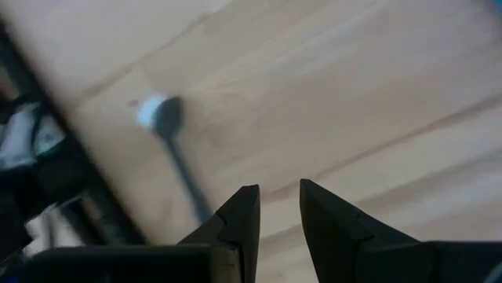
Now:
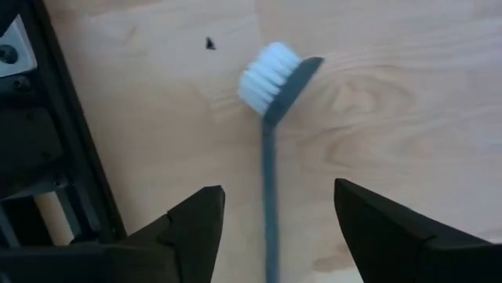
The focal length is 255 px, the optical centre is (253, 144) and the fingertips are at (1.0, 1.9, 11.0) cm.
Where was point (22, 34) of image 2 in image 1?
[52, 126]
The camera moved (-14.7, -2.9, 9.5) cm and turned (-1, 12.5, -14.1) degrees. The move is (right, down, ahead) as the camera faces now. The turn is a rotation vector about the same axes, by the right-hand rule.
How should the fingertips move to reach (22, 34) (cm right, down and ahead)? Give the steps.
Same point in image 1: (52, 126)
Lens distortion: small
With the camera's turn undone = (52, 126) rotated by (1, -12.5, 14.1) degrees = (-45, 49)
Disparity in x = -45 - 22 = -67 px
Pixels from centre = -45 - 253 = -298 px
Depth = (focal length * move right - pixels from centre * move ahead) / disparity = (255 * (-14.7) - (-298) * 9.5) / (-67) = (-3748.5 - (-2831)) / (-67) = -917.5 / (-67) = 13.7 cm
Right of the camera ~ -12.6 cm
Down from the camera ~ -6.0 cm
From the fingertips = (right, down, depth) - fingertips = (-12.6, -6.0, 13.7) - (1.0, 1.9, 11.0) = (-13.6, -7.9, 2.7) cm
Between the fingers? no
